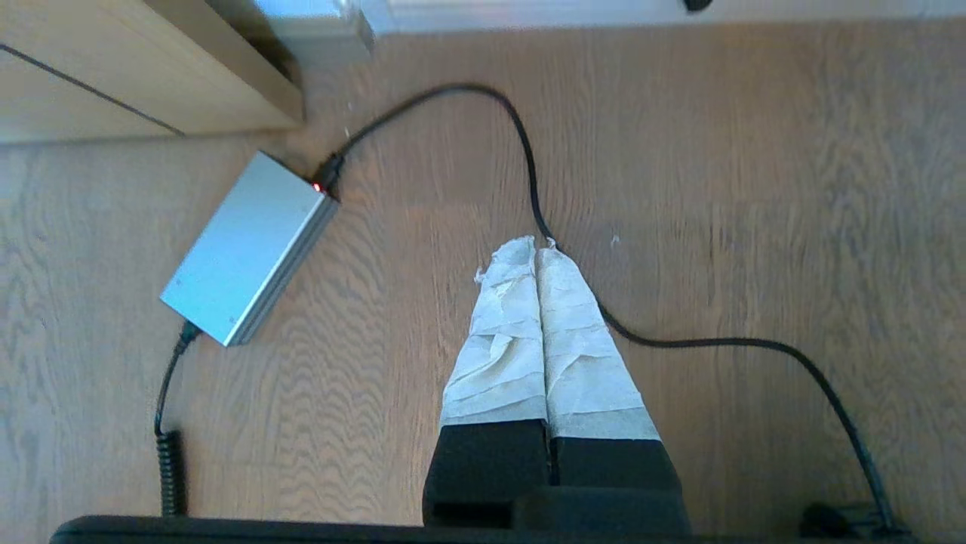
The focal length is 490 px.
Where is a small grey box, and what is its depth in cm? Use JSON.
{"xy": [259, 235], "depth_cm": 58.9}
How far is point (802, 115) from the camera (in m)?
0.608
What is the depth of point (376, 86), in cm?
64.4
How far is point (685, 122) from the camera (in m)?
0.617
